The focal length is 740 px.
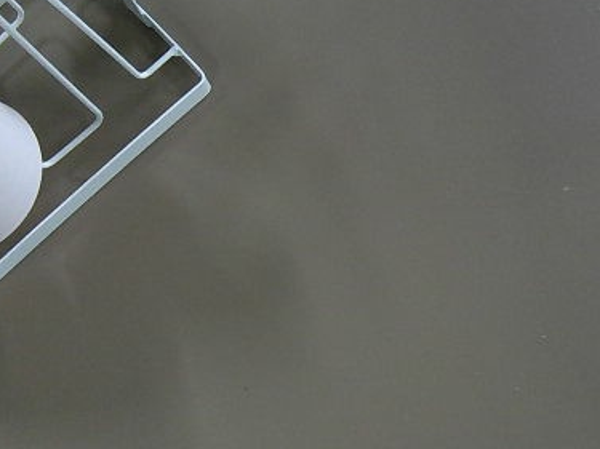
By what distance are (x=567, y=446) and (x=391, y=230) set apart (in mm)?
142

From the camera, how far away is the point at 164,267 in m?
0.408

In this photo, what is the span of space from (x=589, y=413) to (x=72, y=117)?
0.324 m

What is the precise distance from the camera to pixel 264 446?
0.378m

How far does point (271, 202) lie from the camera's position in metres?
0.410

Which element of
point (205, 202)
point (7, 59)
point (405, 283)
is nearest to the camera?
point (405, 283)

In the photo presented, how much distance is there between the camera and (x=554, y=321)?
1.233ft

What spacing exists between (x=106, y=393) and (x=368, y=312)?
145 mm

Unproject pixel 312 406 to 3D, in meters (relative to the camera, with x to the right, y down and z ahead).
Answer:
(0.007, 0.094, 0.380)

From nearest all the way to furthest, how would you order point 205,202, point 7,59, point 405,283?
point 405,283 < point 205,202 < point 7,59

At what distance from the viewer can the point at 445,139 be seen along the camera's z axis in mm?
407

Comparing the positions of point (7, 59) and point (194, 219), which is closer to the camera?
point (194, 219)

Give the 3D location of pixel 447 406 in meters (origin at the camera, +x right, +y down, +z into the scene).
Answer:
(0.075, 0.093, 0.372)

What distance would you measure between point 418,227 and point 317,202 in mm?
57

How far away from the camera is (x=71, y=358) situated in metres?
0.402

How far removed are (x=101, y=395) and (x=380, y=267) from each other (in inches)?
6.36

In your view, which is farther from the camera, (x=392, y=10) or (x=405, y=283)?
(x=392, y=10)

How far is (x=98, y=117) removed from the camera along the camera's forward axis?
425 millimetres

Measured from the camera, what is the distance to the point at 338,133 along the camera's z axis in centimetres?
41.5

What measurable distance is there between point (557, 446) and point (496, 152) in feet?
0.517

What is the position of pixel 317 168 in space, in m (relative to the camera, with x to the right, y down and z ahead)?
(0.010, -0.031, 0.412)

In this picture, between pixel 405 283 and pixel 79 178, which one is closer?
pixel 405 283

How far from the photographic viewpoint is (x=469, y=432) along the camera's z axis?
367 mm
